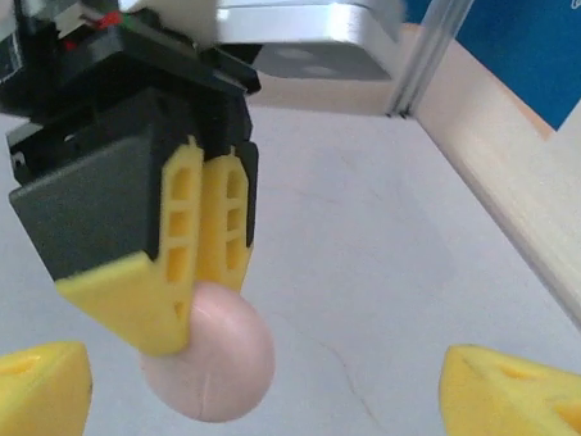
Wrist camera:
Looking at the pink charging case at x=210, y=360 and the spot at x=571, y=318, the one further back is the spot at x=571, y=318.
The scene depth at the spot at x=222, y=92 is 16.6 centimetres.
Of the spot at x=441, y=110 and the spot at x=0, y=86, the one nearer the lens is the spot at x=0, y=86.
In this image, the depth of the spot at x=272, y=298 is roughly 48.2 centimetres.
As the crow flies, the pink charging case at x=210, y=360 to the spot at x=514, y=81 is 66.6 centimetres.
From the lens, the spot at x=262, y=108 is about 73.2 centimetres away.
Looking through the camera, the spot at x=514, y=81 is about 68.6 centimetres away.
The spot at x=272, y=298 lies at a distance from the spot at x=222, y=92 of about 33.7 centimetres.
